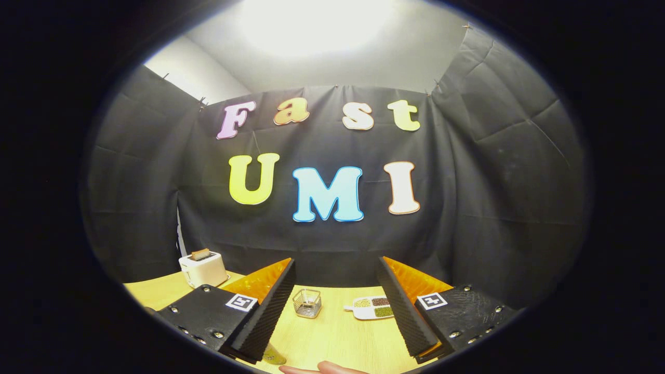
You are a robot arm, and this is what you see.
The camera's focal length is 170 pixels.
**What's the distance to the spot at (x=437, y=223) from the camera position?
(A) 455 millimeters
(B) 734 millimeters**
B

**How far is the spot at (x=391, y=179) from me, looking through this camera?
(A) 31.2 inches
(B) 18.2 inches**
A

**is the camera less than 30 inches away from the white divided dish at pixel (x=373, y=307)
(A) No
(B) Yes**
B

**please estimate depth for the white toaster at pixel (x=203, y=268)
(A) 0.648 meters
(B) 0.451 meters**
B

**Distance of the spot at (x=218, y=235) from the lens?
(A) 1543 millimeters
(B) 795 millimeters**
B

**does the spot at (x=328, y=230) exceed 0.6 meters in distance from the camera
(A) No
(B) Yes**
B

